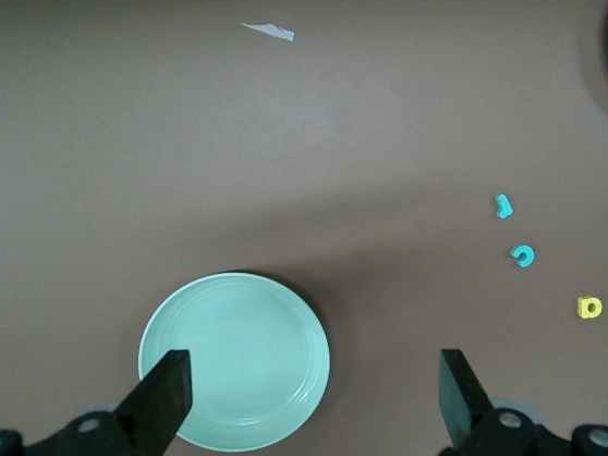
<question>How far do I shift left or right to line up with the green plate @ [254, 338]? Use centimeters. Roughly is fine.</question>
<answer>9 centimeters left to line up with the green plate @ [254, 338].</answer>
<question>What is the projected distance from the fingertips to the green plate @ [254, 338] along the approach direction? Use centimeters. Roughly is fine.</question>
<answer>It's 29 centimeters.</answer>
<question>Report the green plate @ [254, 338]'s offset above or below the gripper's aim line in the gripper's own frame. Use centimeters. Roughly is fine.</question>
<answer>The up/down offset of the green plate @ [254, 338] from the tool axis, in the gripper frame, is 12 centimeters down.</answer>
